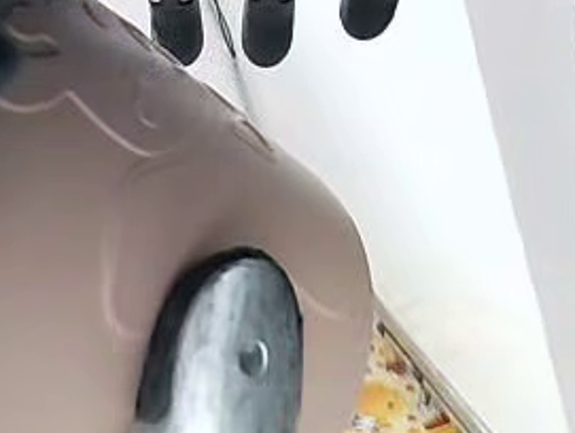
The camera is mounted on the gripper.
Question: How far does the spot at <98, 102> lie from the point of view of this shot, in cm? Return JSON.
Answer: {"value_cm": 9.0}

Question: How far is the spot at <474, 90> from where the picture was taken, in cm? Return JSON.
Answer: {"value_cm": 26.1}

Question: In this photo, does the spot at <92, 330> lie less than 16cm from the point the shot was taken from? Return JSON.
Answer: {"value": true}

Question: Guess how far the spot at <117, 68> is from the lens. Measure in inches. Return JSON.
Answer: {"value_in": 3.7}

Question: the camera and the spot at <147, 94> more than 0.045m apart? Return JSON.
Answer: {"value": true}

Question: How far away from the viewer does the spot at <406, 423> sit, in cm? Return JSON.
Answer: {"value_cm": 53.4}

